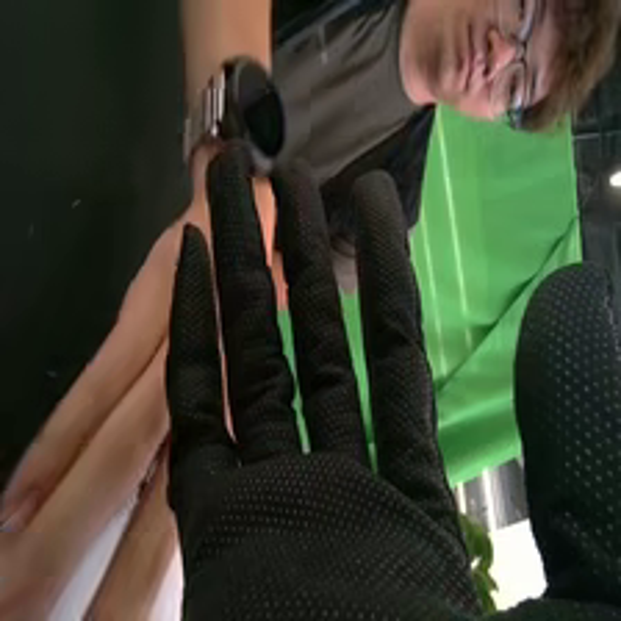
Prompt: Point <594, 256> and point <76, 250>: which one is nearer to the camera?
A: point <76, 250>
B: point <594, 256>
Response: A: point <76, 250>

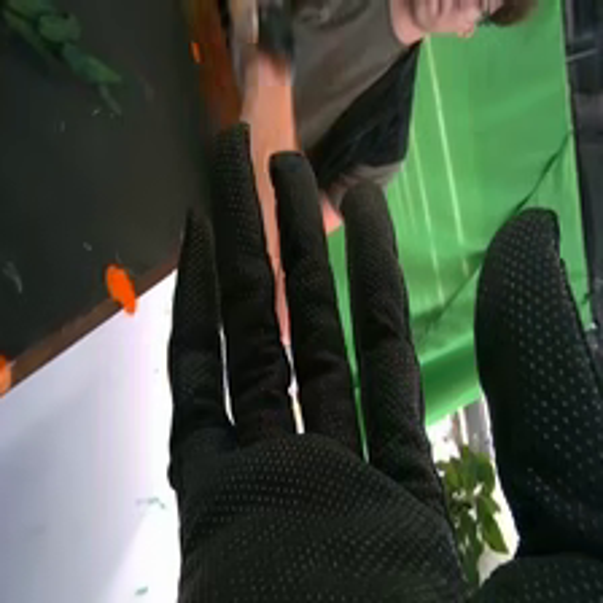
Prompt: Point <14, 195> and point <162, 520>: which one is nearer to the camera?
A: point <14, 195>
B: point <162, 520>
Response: A: point <14, 195>

